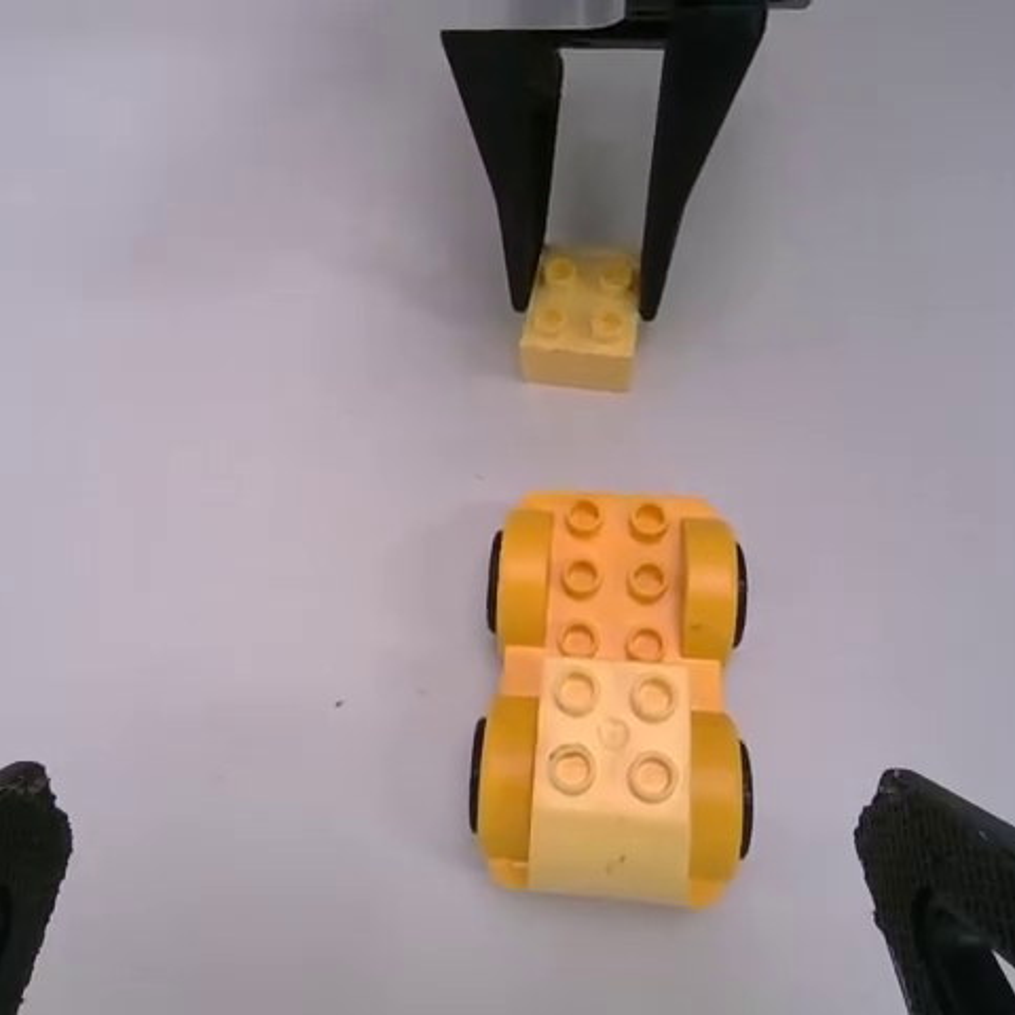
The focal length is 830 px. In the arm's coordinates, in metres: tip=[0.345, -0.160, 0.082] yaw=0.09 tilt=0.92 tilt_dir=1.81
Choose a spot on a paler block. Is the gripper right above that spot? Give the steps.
Paler block: pixel (612, 772)
Spot straight below the gripper: (534, 855)
Gap right in the image: about 0.016 m
Gap up in the image: about 0.016 m
Image right, in the arm's axes = (cos(yaw), sin(yaw)) = (cos(0.09), sin(0.09)) = (0.996, 0.090)
Image up, in the arm's axes = (-sin(yaw), cos(yaw)) = (-0.090, 0.996)
Move = gap right * image right + gap up * image up = 0.016 * (0.996, 0.090) + 0.016 * (-0.090, 0.996) = (0.014, 0.017) m
Target = tip + move = (0.345, -0.160) + (0.014, 0.017) = (0.359, -0.143) m
Length of the move = sqrt(0.014^2 + 0.017^2) = 0.022 m
Lined up (within 0.02 m)? 0.022 >= 0.02, so no
